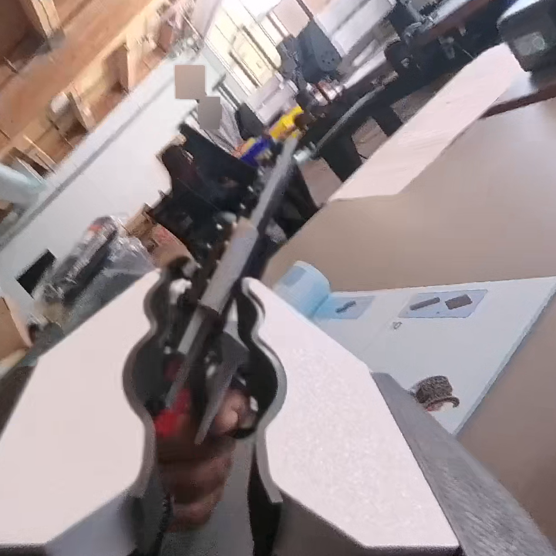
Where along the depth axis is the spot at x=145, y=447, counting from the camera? 73 millimeters
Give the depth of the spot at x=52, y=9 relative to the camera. 4747 millimeters
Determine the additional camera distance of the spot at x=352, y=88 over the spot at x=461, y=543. 1561 millimeters
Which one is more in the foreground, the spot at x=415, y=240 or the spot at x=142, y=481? the spot at x=142, y=481
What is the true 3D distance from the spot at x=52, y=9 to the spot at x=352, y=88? 4525 millimeters
